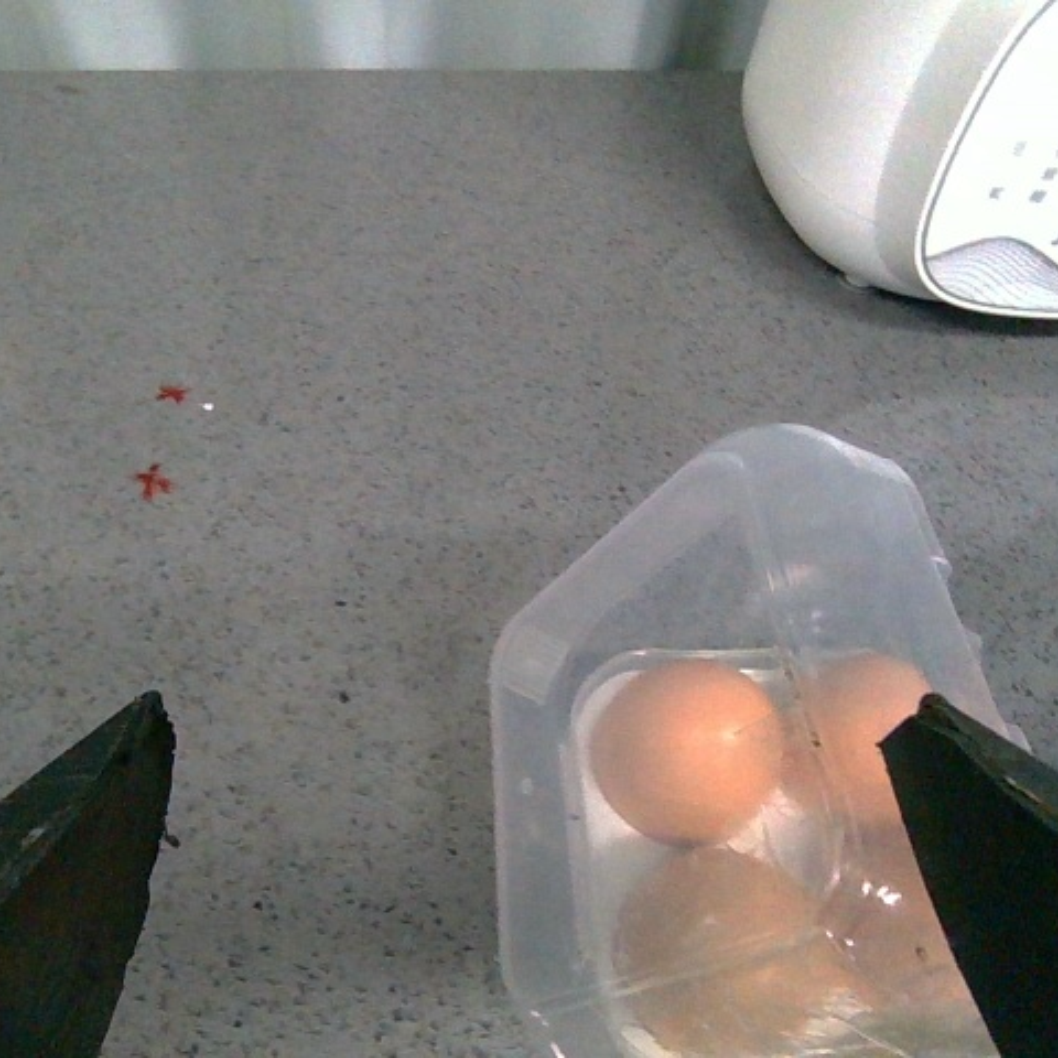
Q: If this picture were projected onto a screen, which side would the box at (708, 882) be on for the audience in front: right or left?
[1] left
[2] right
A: [2]
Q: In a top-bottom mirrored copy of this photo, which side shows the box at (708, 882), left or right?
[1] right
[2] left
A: [1]
